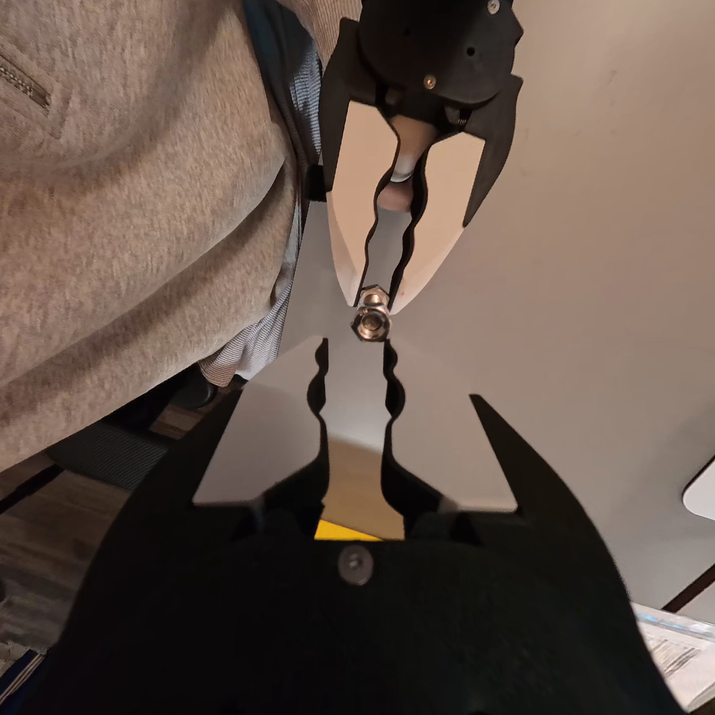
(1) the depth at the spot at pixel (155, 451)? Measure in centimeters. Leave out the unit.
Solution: 36.4
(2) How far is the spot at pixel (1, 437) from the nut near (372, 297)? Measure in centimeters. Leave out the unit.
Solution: 19.4
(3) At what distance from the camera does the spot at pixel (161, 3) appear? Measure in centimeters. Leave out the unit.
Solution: 16.2
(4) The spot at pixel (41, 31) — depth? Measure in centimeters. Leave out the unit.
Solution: 12.9
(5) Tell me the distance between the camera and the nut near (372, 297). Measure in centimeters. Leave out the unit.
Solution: 15.6
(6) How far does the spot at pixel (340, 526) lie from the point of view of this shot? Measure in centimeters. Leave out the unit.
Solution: 41.7
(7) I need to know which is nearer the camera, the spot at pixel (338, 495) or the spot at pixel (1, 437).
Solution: spot at pixel (1, 437)
